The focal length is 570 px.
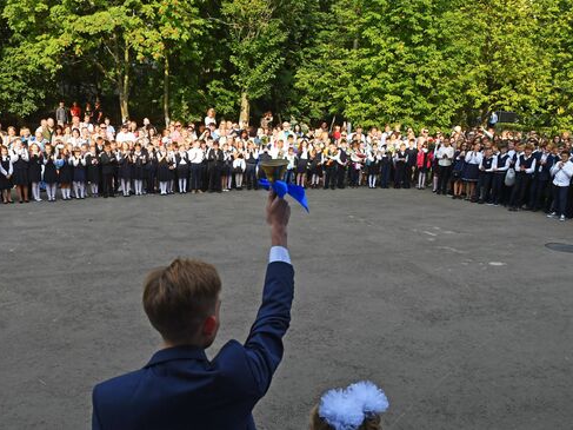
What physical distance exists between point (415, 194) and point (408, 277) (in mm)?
11379

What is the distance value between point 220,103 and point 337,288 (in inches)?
985

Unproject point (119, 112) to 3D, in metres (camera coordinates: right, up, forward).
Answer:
(-10.58, 6.48, 35.52)

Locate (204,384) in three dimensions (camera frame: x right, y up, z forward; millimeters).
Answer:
(-290, -596, 1987)

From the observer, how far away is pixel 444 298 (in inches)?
363

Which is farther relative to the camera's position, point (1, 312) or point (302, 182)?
point (302, 182)

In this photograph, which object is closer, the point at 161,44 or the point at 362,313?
the point at 362,313

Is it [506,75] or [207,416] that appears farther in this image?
[506,75]

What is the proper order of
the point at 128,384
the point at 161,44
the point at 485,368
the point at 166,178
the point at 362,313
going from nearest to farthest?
the point at 128,384 < the point at 485,368 < the point at 362,313 < the point at 166,178 < the point at 161,44

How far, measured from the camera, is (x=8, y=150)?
17454 mm

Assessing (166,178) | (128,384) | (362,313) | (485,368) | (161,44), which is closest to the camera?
(128,384)

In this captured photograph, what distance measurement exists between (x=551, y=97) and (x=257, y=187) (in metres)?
18.7

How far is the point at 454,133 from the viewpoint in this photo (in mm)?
24154

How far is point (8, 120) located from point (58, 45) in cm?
675

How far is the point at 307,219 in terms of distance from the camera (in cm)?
1525

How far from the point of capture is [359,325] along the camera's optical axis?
25.8 feet

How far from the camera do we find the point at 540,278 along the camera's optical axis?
10606mm

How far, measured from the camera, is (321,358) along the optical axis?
6.80 meters

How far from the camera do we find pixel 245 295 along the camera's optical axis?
882cm

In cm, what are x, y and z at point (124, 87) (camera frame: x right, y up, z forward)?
(-858, 671, 2963)

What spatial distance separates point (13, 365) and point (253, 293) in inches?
145

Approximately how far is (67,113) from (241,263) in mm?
25694

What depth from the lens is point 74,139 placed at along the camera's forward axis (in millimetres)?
19751
